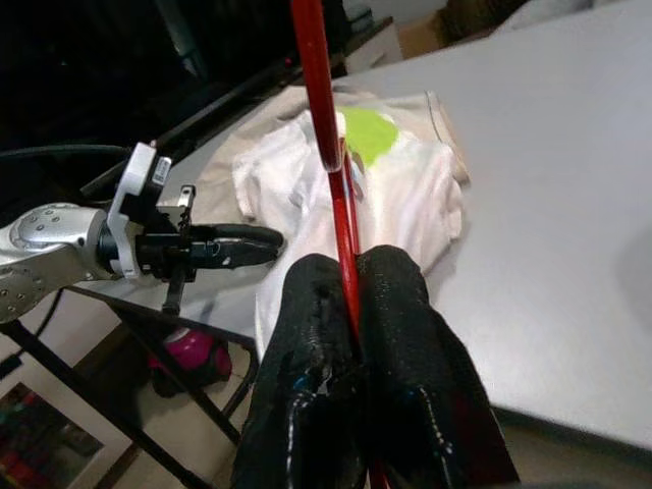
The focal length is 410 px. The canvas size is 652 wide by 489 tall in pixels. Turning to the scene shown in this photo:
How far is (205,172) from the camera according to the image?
0.615m

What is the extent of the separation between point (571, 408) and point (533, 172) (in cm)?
22.6

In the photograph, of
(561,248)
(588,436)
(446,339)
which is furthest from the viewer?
(561,248)

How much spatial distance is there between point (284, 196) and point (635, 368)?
282mm

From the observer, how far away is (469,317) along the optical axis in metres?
0.246

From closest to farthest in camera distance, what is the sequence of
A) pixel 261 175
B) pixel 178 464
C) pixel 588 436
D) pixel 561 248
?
pixel 588 436, pixel 561 248, pixel 261 175, pixel 178 464

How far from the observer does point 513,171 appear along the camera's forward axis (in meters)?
0.365

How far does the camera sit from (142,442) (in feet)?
2.802

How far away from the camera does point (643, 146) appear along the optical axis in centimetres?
34.3

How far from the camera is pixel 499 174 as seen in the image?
36.6cm

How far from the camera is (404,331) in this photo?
0.064 metres

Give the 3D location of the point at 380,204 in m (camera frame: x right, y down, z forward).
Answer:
(0.041, -0.028, 0.307)

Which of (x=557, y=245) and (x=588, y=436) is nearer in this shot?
(x=588, y=436)

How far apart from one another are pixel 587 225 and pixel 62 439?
1284 millimetres

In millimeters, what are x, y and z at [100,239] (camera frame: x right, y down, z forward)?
(-183, -1, 335)

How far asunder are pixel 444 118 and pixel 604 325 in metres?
0.340

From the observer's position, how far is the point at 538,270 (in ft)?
0.856

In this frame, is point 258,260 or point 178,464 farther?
point 178,464

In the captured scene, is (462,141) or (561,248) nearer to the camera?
(561,248)

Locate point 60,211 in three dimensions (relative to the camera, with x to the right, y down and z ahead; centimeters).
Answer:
(-21.8, -2.5, 33.9)

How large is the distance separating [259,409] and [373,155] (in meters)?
0.368

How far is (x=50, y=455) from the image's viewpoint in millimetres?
1061

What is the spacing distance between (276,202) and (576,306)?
10.04 inches
